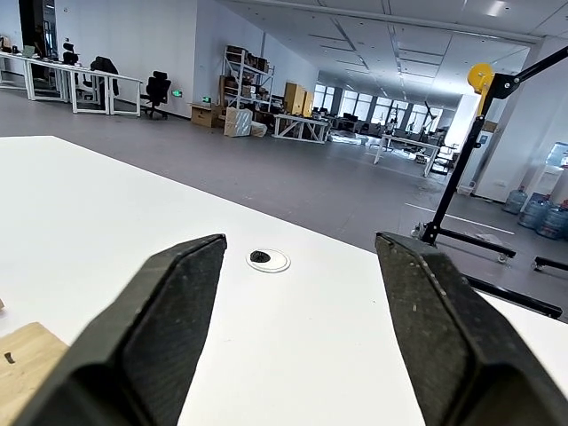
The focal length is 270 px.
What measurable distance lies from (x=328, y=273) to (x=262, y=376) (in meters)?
0.17

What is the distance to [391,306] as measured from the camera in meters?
0.09

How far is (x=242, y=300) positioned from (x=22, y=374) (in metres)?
0.17

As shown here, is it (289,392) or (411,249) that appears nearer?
(411,249)

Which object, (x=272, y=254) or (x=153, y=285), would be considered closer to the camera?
(x=153, y=285)

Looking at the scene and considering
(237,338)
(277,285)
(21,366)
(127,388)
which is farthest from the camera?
(277,285)

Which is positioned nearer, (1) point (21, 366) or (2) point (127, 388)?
(2) point (127, 388)

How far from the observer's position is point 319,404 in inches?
7.91

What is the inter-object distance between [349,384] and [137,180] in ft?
1.77

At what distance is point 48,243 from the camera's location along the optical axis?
31.5cm

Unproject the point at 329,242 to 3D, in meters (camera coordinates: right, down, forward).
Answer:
(0.060, 0.028, 0.451)

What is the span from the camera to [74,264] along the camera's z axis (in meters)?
0.29

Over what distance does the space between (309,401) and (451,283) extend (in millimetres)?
184

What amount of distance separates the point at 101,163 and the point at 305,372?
0.64 m

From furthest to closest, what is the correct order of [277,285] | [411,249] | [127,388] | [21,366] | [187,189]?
[187,189] → [277,285] → [21,366] → [411,249] → [127,388]

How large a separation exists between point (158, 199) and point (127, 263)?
0.674ft

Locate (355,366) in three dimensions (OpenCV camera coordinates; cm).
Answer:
(5.4, 12.3, 23.6)

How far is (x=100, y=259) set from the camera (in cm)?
30.5

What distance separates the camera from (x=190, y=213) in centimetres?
45.4

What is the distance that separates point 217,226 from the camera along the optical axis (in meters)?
0.43

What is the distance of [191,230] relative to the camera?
404mm

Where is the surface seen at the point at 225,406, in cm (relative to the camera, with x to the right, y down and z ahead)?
(-4.7, 12.6, 18.8)

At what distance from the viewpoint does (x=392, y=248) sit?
0.281 ft
